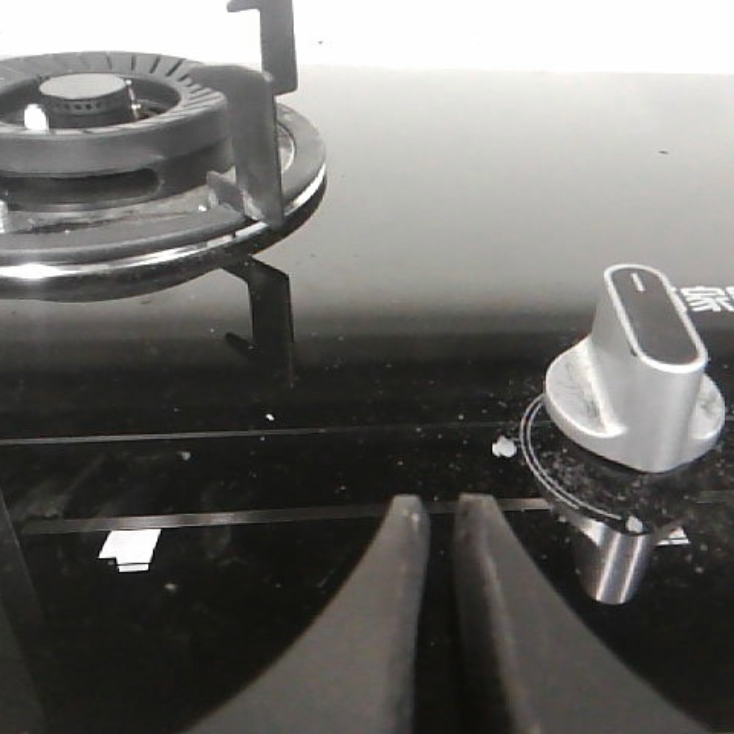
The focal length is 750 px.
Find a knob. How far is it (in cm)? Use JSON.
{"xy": [632, 393], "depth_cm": 16.5}
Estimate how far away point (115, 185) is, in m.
0.28
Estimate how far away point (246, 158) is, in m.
0.26
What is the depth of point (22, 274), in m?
0.25
